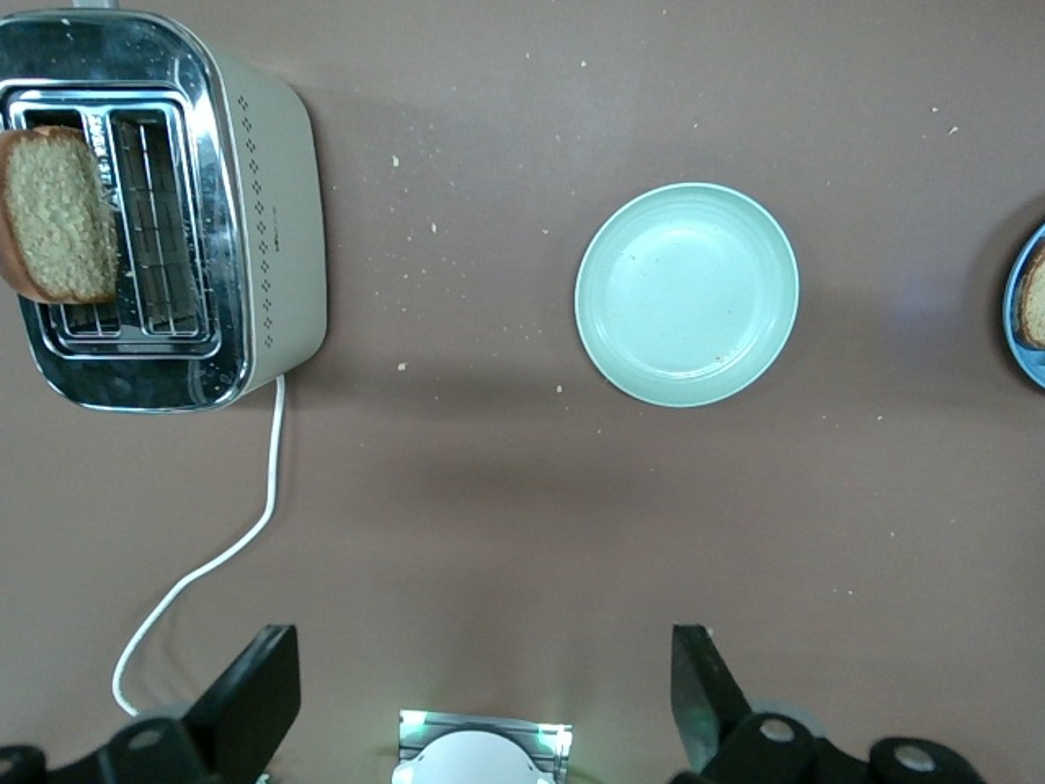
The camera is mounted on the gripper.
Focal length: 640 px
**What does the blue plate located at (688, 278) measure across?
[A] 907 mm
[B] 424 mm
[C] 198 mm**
[C]

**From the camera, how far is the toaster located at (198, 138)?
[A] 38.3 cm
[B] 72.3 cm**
[A]

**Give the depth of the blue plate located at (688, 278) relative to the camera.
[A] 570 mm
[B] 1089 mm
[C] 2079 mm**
[A]

